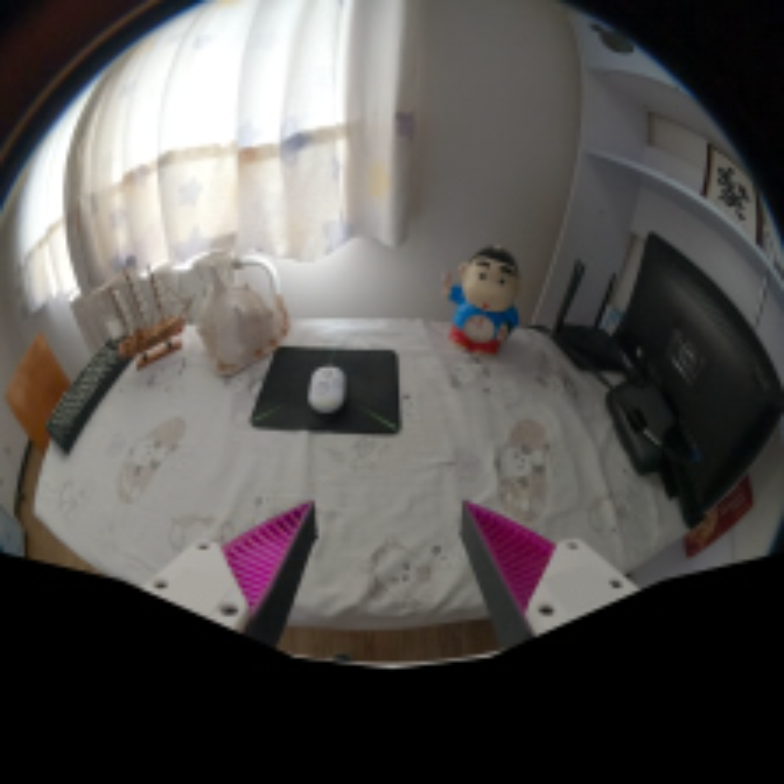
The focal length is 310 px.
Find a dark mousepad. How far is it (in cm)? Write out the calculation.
Location: (372, 407)
Endpoints: (265, 387), (398, 393)
Span in pixels = sqrt((398 - 265)^2 + (393 - 387)^2) = 133 px
Actual span: about 24.4 cm
Distance from the camera = focal length * actual span / span in pixels = 310 * 24.4 / 133 = 56.9 cm
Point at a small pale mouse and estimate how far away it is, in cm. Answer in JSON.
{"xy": [327, 386], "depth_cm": 49.6}
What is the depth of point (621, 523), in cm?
37.4
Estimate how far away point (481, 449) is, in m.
0.474
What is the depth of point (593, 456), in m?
0.470
